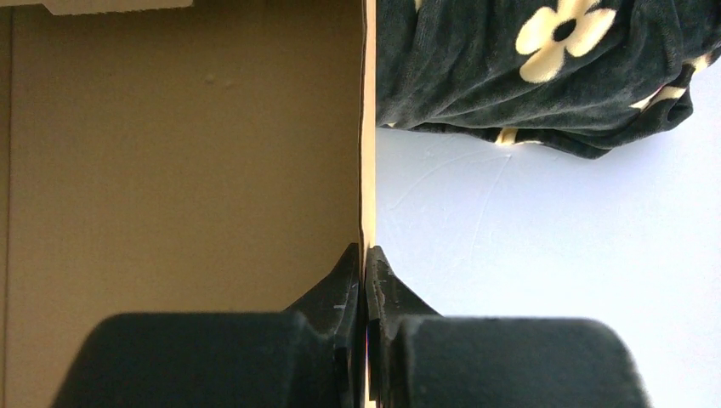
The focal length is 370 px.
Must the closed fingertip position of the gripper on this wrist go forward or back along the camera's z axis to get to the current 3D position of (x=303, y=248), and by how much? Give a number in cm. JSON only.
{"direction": "forward", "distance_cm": 2.2}

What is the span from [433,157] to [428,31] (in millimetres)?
259

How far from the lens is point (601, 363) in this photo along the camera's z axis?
0.031 meters

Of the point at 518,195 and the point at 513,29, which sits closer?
the point at 513,29

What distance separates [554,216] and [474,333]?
595 mm

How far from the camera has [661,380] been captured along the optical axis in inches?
20.22

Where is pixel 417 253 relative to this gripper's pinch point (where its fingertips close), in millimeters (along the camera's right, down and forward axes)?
(86, 54, 435)

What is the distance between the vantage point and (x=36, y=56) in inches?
6.83

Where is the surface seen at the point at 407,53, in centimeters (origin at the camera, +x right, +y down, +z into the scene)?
(4.5, -15.8, 37.5)

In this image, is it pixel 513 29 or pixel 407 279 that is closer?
pixel 513 29

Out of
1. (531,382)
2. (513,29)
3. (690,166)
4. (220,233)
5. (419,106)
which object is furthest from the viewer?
(690,166)

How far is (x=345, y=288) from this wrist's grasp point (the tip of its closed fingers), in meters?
0.054

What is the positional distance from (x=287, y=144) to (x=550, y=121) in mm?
439

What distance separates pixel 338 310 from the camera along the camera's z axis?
0.081 meters

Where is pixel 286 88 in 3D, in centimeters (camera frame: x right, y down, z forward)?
(-3.6, -5.5, 16.9)

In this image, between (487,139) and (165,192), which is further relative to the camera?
(487,139)

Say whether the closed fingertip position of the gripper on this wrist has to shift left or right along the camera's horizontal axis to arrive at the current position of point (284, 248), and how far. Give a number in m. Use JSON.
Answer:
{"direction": "left", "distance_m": 0.036}

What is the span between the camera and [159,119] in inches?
6.82

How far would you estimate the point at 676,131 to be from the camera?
1.745 ft

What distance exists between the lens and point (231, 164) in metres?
0.172

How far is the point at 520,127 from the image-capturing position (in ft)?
1.696

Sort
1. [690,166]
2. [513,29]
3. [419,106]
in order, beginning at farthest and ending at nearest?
1. [690,166]
2. [419,106]
3. [513,29]

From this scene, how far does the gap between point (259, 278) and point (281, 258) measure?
14 mm

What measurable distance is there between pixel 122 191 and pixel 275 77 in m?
0.092

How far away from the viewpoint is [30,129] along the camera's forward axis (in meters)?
0.175

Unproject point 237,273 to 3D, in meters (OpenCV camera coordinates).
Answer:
(-0.060, 0.031, 0.175)

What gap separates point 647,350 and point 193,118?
2.121 feet
